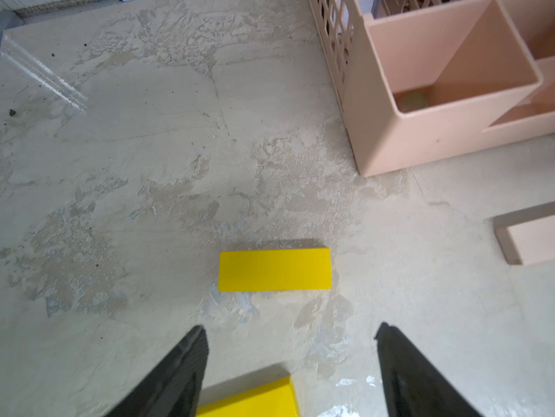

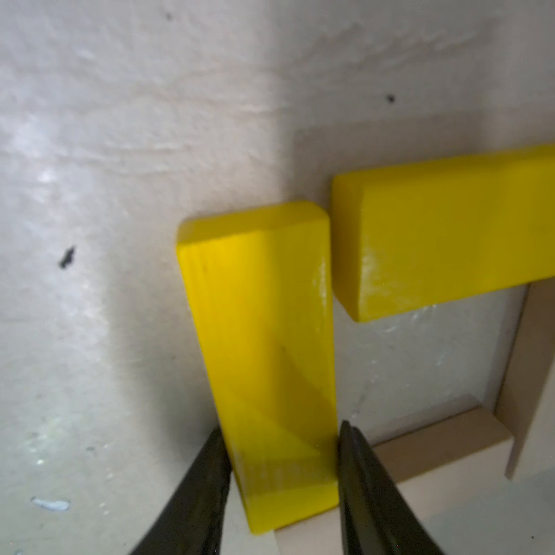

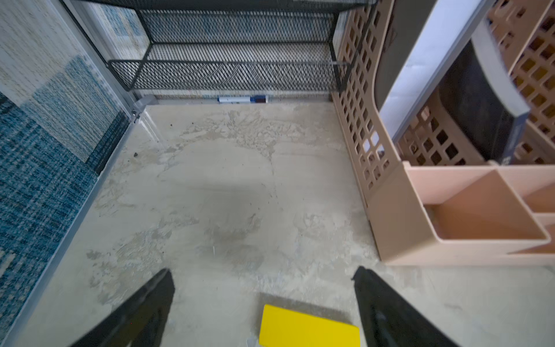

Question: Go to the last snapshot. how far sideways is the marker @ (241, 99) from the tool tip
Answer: 6.3cm to the left

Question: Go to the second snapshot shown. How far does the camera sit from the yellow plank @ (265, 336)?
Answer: 6.8cm

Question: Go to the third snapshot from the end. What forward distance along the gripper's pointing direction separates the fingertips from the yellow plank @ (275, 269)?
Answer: 8.4cm

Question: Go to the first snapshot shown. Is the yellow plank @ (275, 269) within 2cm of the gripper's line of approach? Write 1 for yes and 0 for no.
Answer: 0

